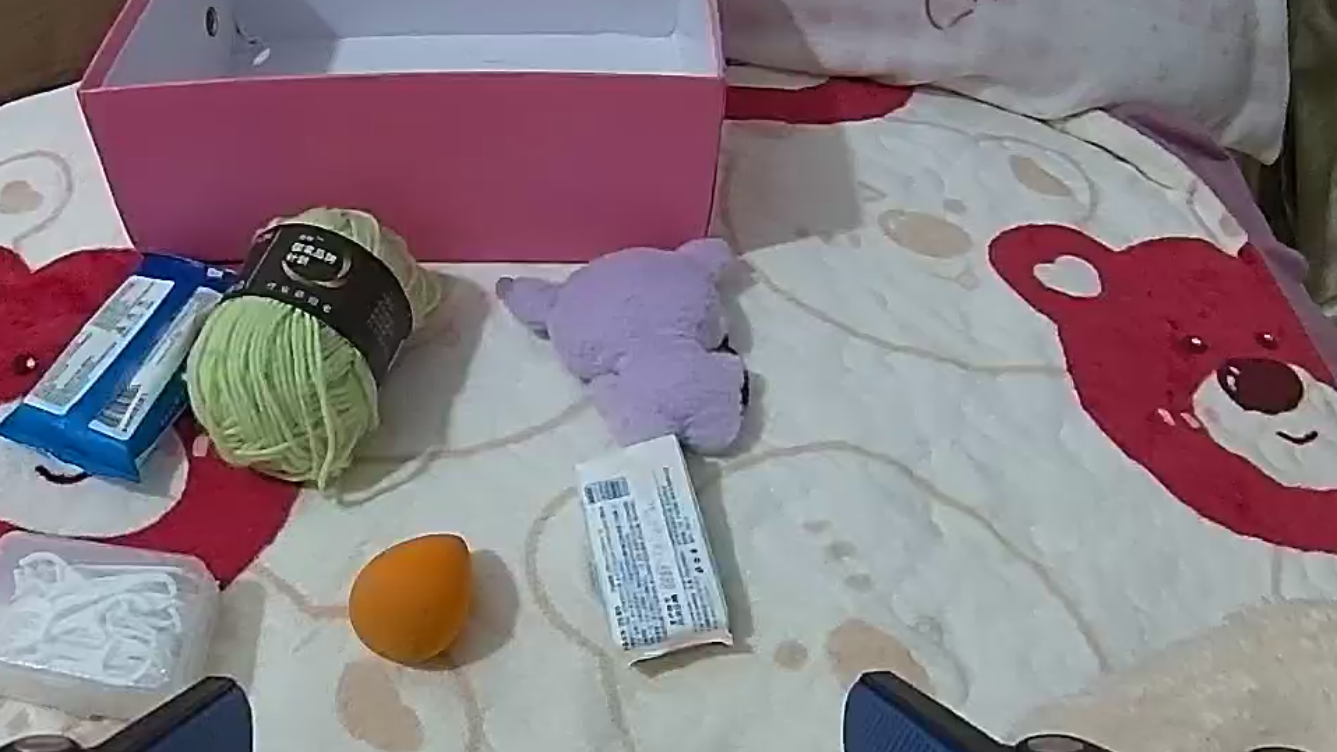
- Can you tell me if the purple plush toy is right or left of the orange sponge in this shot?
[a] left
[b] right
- b
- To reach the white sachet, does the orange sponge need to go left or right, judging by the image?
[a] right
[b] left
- a
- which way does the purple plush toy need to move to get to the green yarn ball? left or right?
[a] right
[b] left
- b
